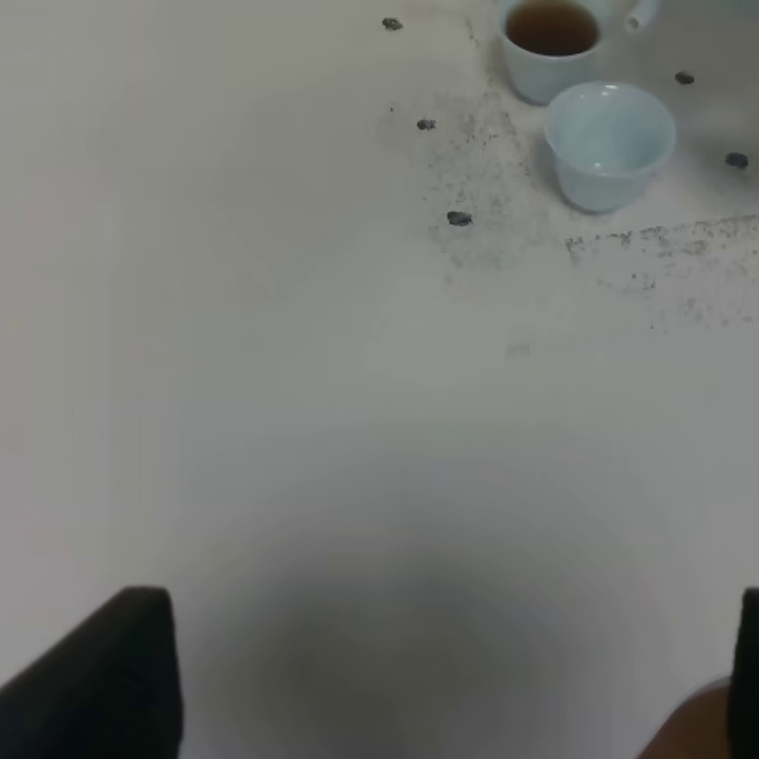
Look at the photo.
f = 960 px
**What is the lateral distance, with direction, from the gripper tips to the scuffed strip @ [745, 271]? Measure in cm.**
12.9 cm to the right.

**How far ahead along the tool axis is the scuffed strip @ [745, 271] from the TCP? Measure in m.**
About 0.291 m.

